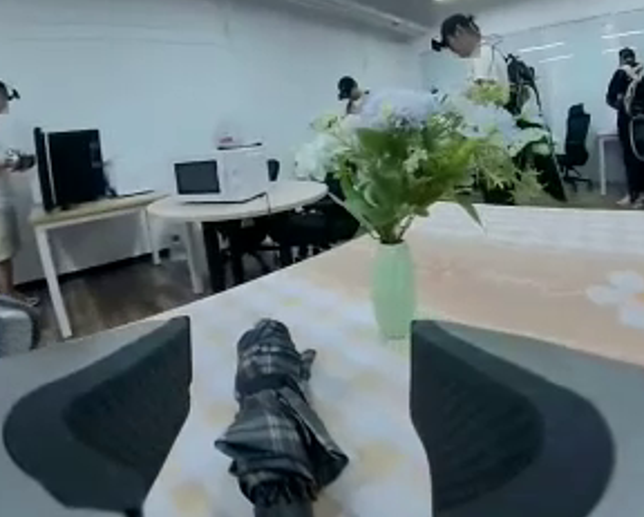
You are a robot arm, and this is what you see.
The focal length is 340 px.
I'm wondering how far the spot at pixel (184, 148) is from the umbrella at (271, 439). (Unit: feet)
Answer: 12.2 feet
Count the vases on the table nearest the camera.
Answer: One vase
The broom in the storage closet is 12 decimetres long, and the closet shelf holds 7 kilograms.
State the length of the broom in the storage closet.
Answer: The broom in the storage closet is 12 decimetres long.
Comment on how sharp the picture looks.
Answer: The picture is rather soft, with little fine detail visible in the background.
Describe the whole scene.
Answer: A pair of dark gripper fingers reaches over a table with a patterned cover, where a folded plaid umbrella lies near a green vase of flowers. Behind it are a round table with a white microwave and another table with a black screen. Several people are around the room, some wearing dark caps.
